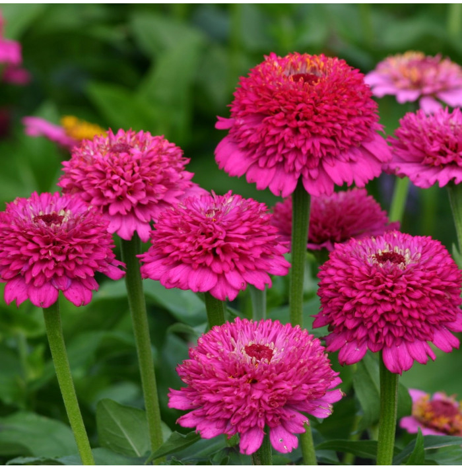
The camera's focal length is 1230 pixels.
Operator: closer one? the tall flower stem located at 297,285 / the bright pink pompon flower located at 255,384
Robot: Of the bright pink pompon flower located at 255,384 and the tall flower stem located at 297,285, the one nearer the lens is the bright pink pompon flower.
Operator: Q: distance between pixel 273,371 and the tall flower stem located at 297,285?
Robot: The distance separating pixel 273,371 and the tall flower stem located at 297,285 is roughly 8.8 centimetres.
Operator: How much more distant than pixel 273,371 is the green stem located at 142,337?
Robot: The camera's distance to the green stem located at 142,337 is greater than its distance to pixel 273,371 by 9.3 centimetres.
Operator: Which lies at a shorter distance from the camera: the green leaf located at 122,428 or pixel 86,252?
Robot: In the comparison between the green leaf located at 122,428 and pixel 86,252, the closer to the camera is pixel 86,252.
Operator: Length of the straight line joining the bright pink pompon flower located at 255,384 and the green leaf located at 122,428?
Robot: The direct distance between the bright pink pompon flower located at 255,384 and the green leaf located at 122,428 works out to 13.6 centimetres.
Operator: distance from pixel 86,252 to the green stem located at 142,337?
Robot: Between pixel 86,252 and the green stem located at 142,337, the distance is 7.4 centimetres.
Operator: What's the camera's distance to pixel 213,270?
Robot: Pixel 213,270 appears at a camera distance of 48.7 centimetres.
